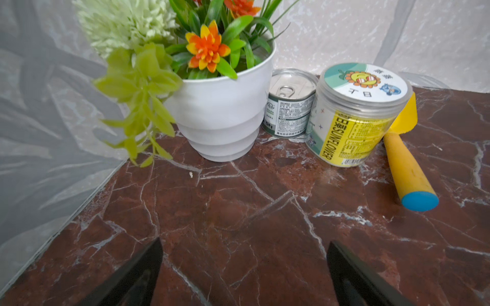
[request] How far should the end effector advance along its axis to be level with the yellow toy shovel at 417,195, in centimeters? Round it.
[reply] Around 6 centimeters to go.
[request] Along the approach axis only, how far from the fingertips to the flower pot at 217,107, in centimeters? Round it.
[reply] About 8 centimeters.
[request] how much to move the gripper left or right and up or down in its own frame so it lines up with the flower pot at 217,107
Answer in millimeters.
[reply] To center the flower pot at 217,107 on the tool axis, the gripper moves 23 millimeters left and 54 millimeters up.
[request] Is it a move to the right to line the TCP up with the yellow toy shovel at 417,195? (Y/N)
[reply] Y
